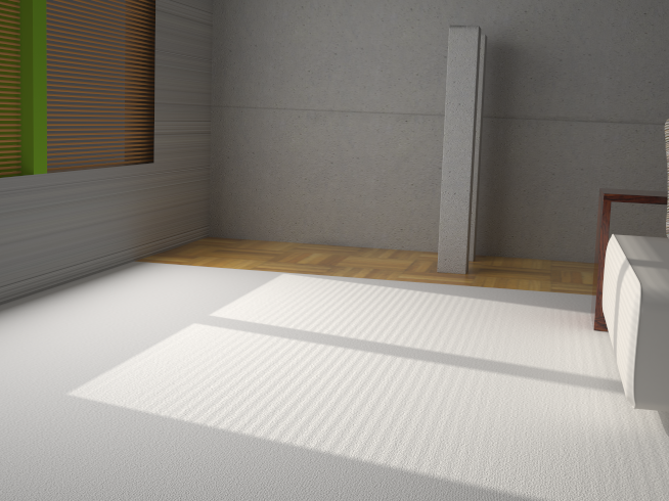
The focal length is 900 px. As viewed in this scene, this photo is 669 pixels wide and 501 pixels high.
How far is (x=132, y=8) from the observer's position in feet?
21.4

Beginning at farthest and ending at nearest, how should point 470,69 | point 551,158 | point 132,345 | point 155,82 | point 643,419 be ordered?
point 551,158 → point 155,82 → point 470,69 → point 132,345 → point 643,419

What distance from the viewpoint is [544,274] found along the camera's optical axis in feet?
20.8

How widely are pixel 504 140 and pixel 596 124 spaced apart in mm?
707

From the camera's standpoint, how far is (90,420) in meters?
3.11

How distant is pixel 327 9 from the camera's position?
7.15m

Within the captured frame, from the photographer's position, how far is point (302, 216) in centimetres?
743

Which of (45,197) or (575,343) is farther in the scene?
(45,197)

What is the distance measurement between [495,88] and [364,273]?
193 centimetres

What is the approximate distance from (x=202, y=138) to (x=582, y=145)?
9.89 ft

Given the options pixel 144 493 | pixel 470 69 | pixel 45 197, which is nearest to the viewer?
pixel 144 493

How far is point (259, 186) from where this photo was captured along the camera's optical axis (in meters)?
7.48

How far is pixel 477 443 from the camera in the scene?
9.79 feet

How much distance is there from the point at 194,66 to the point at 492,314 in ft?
11.2

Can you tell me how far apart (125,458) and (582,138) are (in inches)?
196

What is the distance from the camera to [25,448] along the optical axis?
2.85m

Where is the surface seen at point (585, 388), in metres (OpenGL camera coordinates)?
(1.02, -0.56, -3.63)

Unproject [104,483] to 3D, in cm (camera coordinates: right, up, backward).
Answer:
(-65, -66, -261)

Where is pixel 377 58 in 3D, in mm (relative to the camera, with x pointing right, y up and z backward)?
(345, 1518, -7109)

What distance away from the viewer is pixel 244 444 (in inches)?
115

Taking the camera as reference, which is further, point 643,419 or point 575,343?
point 575,343

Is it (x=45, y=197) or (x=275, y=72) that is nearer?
(x=45, y=197)

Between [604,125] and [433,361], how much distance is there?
140 inches
